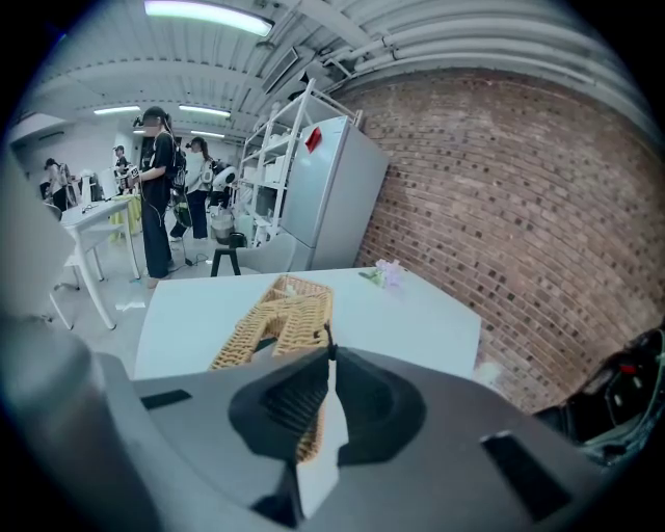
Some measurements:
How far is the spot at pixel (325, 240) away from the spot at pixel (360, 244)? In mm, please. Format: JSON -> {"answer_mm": 430}
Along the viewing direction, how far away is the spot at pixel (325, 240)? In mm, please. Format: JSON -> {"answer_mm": 1106}
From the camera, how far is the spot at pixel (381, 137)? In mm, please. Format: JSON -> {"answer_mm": 1188}
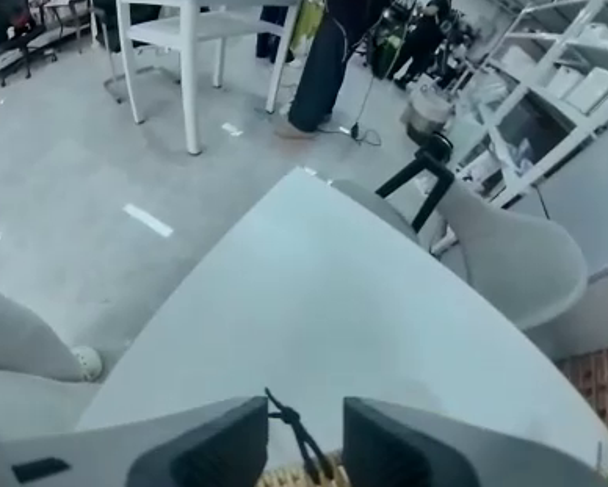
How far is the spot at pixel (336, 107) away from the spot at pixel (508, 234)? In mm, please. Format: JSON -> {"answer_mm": 1939}
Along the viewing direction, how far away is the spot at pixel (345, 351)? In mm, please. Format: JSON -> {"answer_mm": 144}
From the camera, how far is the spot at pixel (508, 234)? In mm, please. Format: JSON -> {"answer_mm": 479}
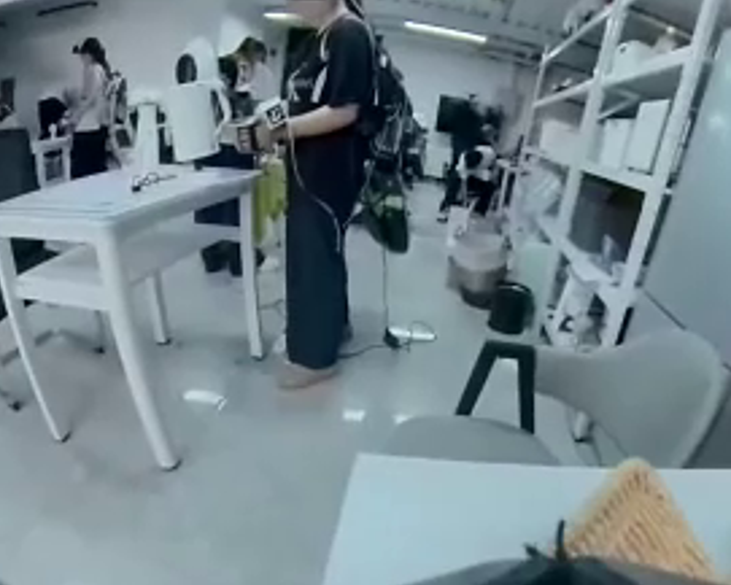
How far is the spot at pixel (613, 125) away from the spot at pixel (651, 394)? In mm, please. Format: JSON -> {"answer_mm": 1567}
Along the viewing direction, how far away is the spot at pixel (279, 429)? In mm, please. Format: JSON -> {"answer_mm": 1562}
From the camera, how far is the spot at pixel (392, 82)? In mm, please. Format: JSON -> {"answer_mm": 1544}
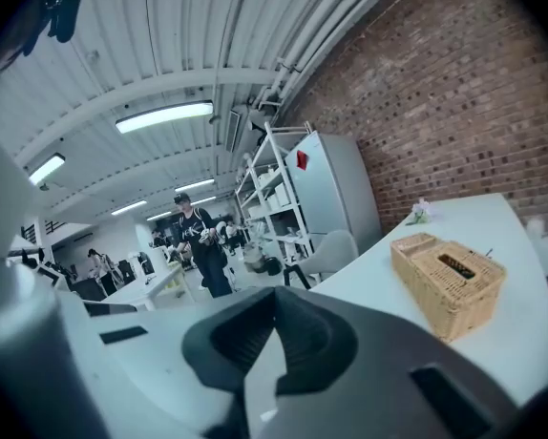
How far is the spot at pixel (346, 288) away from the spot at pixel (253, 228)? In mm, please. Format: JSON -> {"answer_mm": 3034}
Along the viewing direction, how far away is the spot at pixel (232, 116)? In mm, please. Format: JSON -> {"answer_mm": 1989}
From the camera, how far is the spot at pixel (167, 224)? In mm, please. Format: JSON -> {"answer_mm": 4278}
